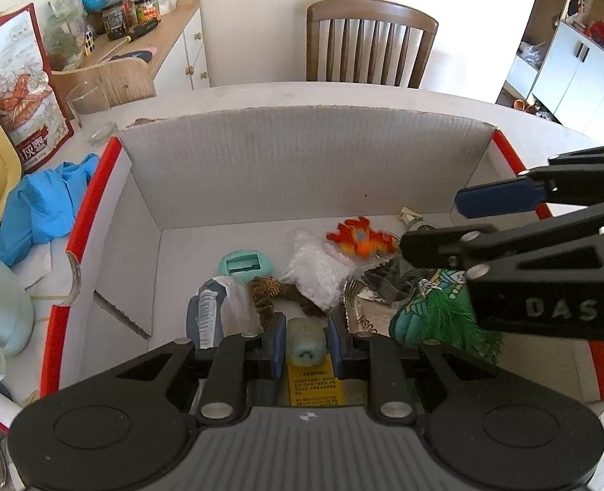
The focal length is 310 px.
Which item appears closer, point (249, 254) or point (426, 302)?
point (426, 302)

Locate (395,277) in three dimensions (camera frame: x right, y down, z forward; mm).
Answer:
(63, 21, 199)

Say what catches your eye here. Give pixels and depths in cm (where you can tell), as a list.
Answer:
- cardboard box (305, 166): 22.0 cm
- green tassel (445, 322): 13.3 cm
- small pale cylinder (307, 342)
- blue cloth (44, 203)

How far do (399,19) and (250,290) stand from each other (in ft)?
3.364

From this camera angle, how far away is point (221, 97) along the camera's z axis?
38.3cm

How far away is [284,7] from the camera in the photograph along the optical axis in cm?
78.0

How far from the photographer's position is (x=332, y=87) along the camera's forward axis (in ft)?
1.326

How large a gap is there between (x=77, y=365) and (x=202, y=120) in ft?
0.523

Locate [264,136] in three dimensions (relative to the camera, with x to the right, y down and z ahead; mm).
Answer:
(-25, -73, 195)

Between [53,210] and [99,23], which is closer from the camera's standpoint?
[53,210]

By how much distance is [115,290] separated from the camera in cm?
16.1

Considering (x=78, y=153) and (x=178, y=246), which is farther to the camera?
(x=78, y=153)

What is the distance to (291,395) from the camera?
0.161 meters

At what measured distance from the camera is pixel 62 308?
0.352 feet

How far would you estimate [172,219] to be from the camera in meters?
0.246

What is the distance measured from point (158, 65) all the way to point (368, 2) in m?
0.720

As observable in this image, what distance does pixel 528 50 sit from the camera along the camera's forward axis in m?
1.725

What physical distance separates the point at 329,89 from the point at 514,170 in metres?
0.304
